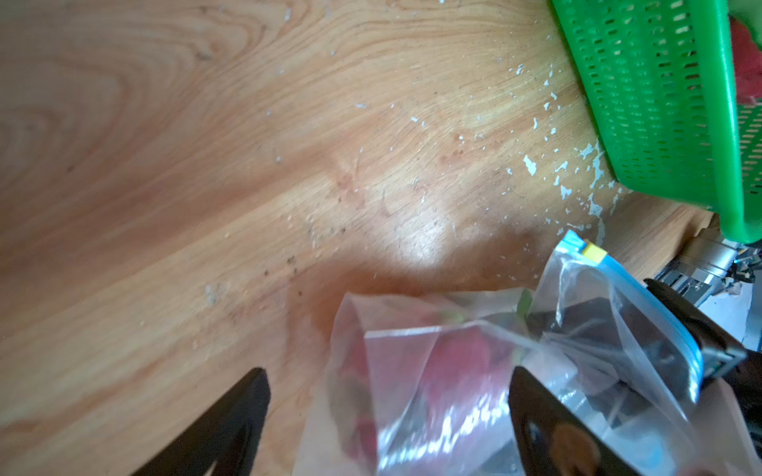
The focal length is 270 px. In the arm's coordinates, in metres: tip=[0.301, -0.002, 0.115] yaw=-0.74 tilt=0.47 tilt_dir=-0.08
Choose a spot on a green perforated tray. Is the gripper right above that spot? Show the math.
Green perforated tray: at (652, 53)
Where the gripper would land: (333, 280)
Error right in the picture ≈ 0.202 m
Error up in the picture ≈ 0.139 m
Picture right, in the arm's axes = (cos(yaw), sin(yaw)) = (cos(-0.74), sin(-0.74)) = (0.738, -0.674)
Picture up, in the arm's axes = (-sin(yaw), cos(yaw)) = (0.674, 0.738)
Move = error right × picture right + error up × picture up = 0.202 × (0.738, -0.674) + 0.139 × (0.674, 0.738) = (0.243, -0.034) m
New position = tip + move = (0.301, -0.002) + (0.243, -0.034) = (0.544, -0.036) m
Distance to move = √(0.243² + (-0.034)²) = 0.245 m
Lined up (within 0.02 m)? 0.245 ≥ 0.02, so no
